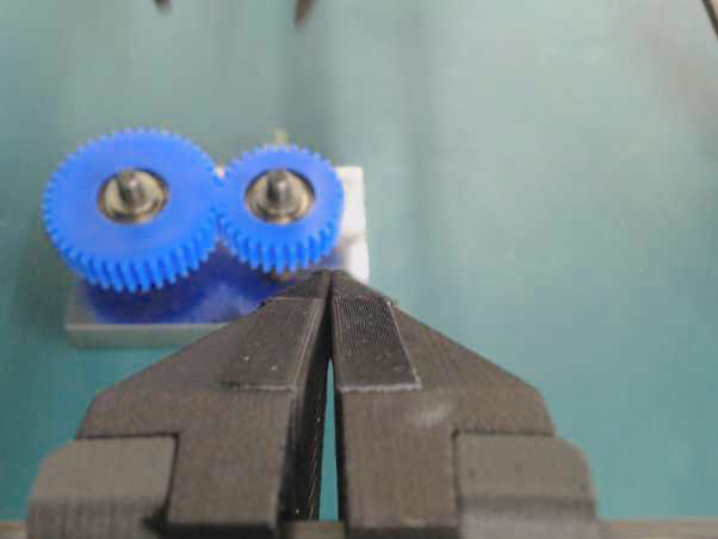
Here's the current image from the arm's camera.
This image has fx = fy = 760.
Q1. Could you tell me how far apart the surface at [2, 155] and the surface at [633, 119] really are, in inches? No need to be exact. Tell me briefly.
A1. 16 inches

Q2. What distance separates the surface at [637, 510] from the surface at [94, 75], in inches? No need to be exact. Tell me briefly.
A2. Best guess: 16 inches.

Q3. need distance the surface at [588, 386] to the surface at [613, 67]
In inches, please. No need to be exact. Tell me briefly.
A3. roughly 10 inches

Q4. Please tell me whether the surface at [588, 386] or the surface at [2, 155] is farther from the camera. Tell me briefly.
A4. The surface at [2, 155] is further away.

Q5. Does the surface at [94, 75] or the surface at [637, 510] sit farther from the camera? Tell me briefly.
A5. It's the surface at [94, 75].

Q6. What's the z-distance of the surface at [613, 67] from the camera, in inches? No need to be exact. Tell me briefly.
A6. The surface at [613, 67] sits about 21 inches away.

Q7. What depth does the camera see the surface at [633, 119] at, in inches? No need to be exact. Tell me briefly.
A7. The camera is 20 inches from the surface at [633, 119].

